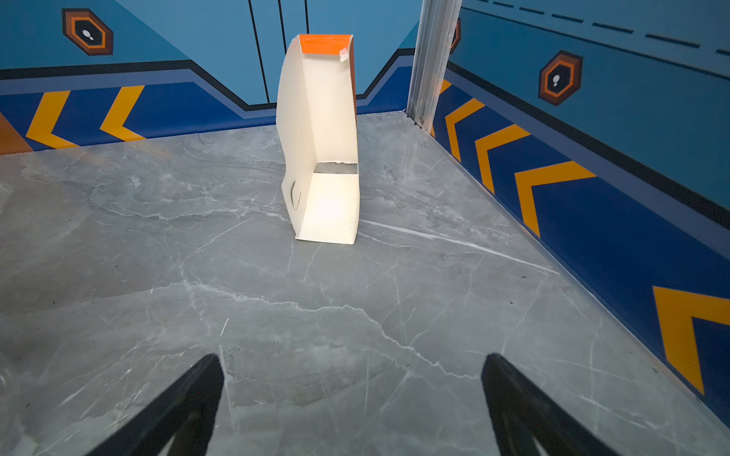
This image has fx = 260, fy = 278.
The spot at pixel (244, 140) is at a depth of 14 inches.
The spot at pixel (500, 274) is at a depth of 9 inches.
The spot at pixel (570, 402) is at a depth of 6 inches.
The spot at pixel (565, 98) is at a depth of 10 inches.
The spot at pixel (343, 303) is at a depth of 8 inches.
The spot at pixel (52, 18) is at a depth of 11 inches.
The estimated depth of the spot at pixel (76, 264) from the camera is 8 inches.
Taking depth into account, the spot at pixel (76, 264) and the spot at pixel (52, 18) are 11 inches apart.
